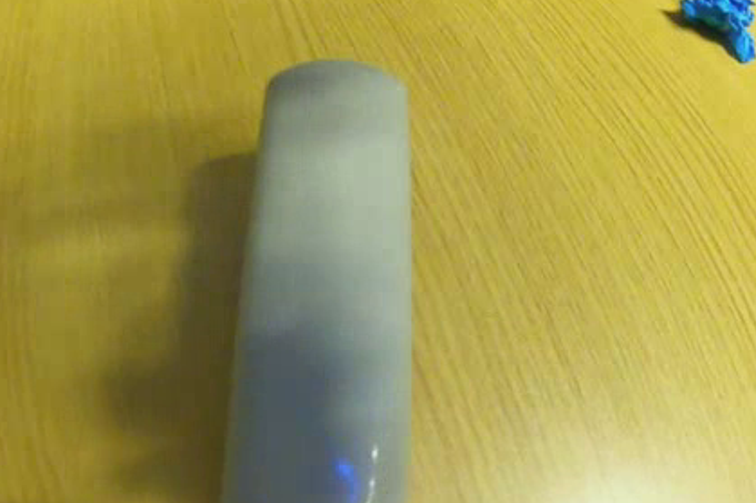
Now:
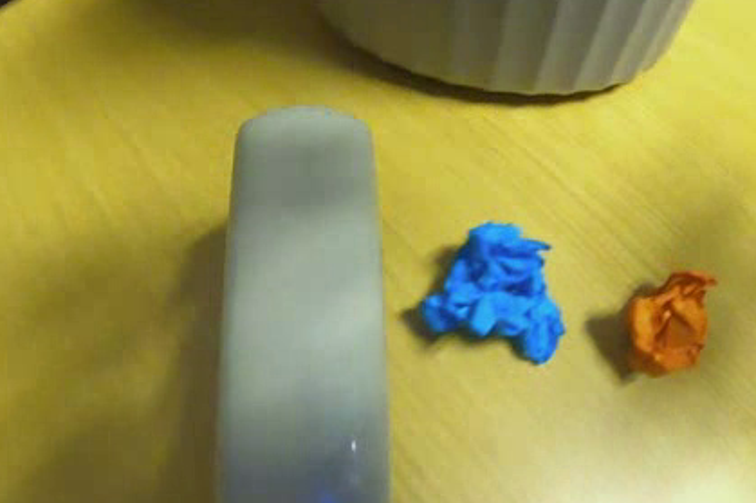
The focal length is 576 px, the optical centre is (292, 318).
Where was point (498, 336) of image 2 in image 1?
[717, 30]
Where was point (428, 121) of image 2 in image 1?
out of view
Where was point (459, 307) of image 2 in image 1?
[700, 8]
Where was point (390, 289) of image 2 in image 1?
[651, 0]
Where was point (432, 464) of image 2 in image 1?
[676, 73]
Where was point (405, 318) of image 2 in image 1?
[659, 14]
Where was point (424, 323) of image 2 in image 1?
[670, 20]
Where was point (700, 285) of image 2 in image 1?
out of view
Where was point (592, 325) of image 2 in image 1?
out of view
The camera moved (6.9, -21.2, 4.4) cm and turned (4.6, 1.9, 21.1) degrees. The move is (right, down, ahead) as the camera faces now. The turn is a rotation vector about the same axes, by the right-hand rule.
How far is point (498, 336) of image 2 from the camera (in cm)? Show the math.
In image 1: (717, 30)
Lens distortion: too large to triangulate
Depth ≈ 17.9 cm
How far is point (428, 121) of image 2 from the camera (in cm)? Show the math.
In image 1: out of view, so can't triangulate
Depth ≈ 21.3 cm
